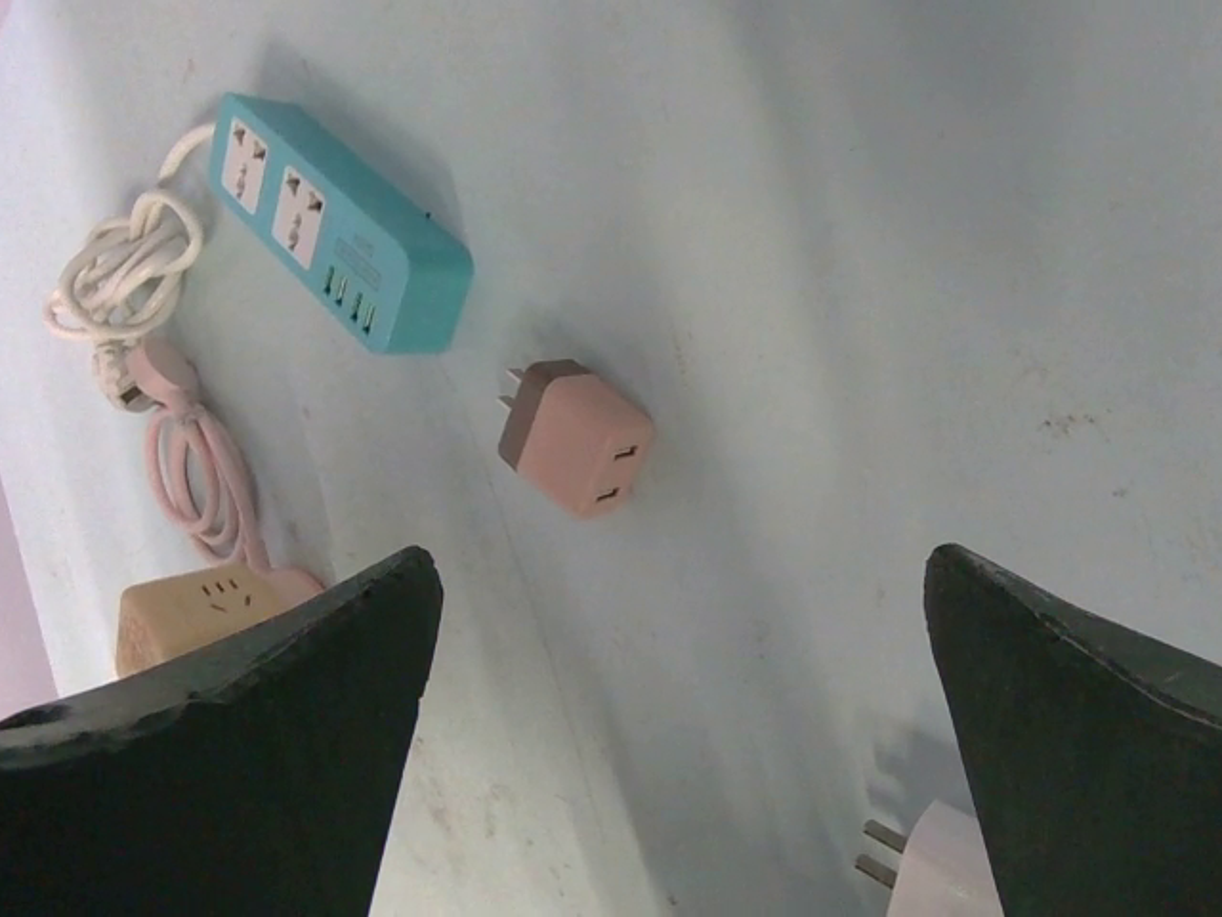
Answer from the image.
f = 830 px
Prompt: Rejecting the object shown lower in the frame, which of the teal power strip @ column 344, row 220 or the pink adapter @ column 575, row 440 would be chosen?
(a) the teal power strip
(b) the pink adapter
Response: a

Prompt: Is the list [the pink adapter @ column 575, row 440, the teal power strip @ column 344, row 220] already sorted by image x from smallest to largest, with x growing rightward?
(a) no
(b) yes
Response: a

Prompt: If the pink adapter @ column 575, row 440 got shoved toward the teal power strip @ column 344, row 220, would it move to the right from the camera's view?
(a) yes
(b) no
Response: b

